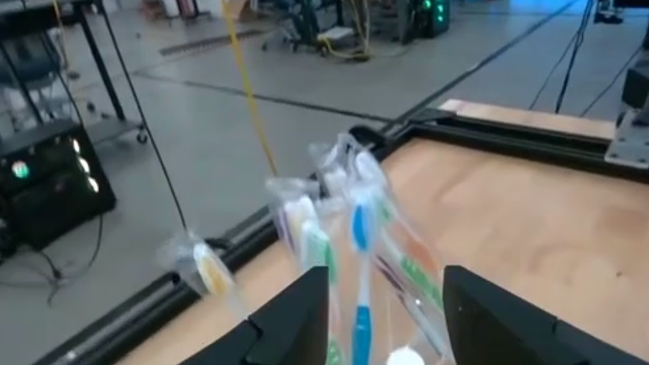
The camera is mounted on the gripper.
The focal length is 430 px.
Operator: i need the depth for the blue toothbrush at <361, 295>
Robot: About 0.24 metres.
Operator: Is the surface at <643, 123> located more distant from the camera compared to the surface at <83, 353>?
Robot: Yes.
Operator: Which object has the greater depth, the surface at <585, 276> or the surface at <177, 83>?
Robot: The surface at <177, 83>.
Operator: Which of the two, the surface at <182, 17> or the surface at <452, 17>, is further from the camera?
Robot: The surface at <182, 17>.
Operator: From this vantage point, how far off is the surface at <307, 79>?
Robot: About 3.91 metres.
